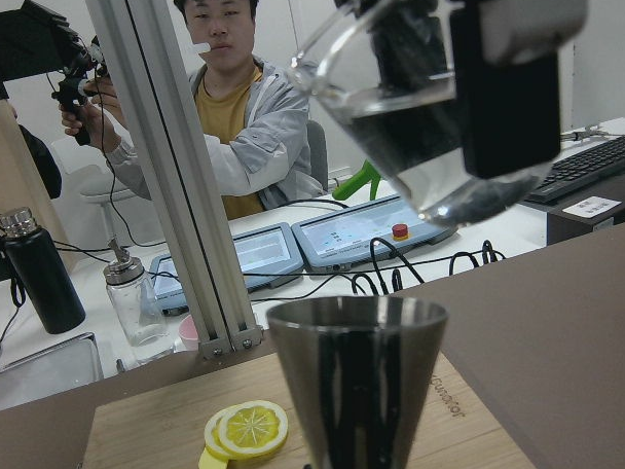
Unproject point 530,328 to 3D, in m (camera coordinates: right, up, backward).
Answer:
(0.219, -0.094, -0.476)

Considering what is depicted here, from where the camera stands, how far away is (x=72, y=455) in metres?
0.441

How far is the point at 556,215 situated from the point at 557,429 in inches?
19.06

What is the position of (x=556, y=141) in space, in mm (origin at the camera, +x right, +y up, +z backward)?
(57, 22, -110)

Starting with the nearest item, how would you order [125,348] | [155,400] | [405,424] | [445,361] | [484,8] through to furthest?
1. [484,8]
2. [405,424]
3. [445,361]
4. [155,400]
5. [125,348]

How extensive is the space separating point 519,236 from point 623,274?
0.334 m

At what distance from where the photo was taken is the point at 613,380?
398 millimetres

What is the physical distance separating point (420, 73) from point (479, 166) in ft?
0.084

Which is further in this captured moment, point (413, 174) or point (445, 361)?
point (445, 361)

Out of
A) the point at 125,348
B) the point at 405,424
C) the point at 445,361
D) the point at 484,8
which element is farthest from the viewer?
the point at 125,348

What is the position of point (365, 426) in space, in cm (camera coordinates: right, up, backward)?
(1.5, -5.4, -13.6)

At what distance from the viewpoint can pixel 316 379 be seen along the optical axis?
127mm

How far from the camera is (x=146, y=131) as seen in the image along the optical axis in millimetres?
428

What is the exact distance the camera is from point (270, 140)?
1133 mm

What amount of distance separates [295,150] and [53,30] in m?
0.566

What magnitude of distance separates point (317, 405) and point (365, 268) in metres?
0.729

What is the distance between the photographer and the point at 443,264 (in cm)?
80.3

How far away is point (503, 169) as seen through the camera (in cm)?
11.2

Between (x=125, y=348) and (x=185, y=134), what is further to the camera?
(x=125, y=348)

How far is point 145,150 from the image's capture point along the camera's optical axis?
1.425ft

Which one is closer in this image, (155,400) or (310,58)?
(310,58)

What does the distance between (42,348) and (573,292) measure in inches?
32.28

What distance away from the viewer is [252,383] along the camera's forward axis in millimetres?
457
